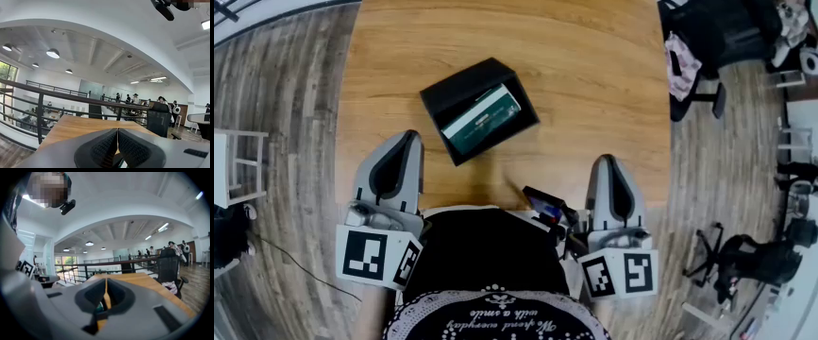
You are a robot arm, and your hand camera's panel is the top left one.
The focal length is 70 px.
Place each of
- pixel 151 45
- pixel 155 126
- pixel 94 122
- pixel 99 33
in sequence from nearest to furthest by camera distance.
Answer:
pixel 94 122 < pixel 155 126 < pixel 99 33 < pixel 151 45

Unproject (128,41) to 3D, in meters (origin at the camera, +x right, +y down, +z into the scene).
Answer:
(0.440, -0.856, 1.332)

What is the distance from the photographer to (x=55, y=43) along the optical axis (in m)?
4.12

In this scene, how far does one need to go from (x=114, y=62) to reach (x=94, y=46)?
71.27 inches

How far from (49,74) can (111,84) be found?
528.9 cm

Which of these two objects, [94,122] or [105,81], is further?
[105,81]

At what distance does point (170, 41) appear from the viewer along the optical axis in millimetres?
1910

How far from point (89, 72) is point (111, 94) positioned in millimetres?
2681

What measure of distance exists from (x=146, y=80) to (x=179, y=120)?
3.59 m

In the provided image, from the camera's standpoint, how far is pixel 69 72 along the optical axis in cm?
564.5

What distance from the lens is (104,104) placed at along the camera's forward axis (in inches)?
45.49

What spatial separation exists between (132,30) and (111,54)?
10.394 ft

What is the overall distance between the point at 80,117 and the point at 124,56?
424.4 centimetres

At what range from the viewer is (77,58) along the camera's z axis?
19.000ft

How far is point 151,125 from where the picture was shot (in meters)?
1.05

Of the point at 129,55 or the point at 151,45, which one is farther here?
the point at 129,55

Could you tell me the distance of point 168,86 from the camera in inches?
161.59

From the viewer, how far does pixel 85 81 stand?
249.26 inches

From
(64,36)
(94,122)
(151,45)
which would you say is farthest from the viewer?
(64,36)

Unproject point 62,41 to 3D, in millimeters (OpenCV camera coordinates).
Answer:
(-2501, -2495, 3839)

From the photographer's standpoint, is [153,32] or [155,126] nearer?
[155,126]

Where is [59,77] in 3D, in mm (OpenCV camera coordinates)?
(-3718, -579, 5809)

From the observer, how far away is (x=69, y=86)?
19.670 ft
